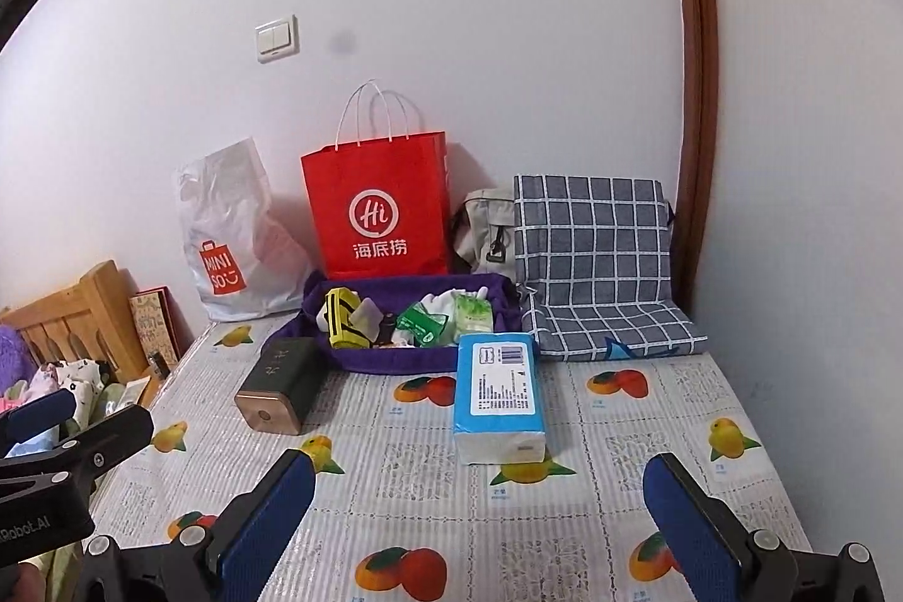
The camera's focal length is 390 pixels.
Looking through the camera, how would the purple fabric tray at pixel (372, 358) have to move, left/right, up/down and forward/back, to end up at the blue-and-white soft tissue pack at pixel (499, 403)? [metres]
right 0.163 metres, down 0.039 metres, back 0.116 metres

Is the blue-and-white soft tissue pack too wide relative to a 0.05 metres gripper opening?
yes

